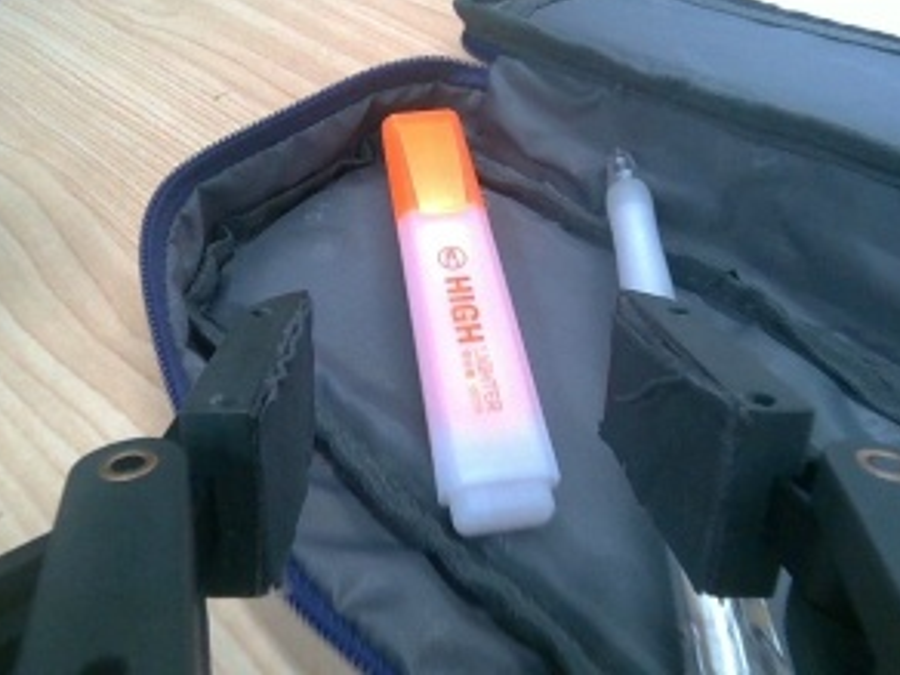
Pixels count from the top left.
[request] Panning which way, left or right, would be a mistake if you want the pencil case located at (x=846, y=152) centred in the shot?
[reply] left
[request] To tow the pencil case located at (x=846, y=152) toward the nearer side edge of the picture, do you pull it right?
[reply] yes
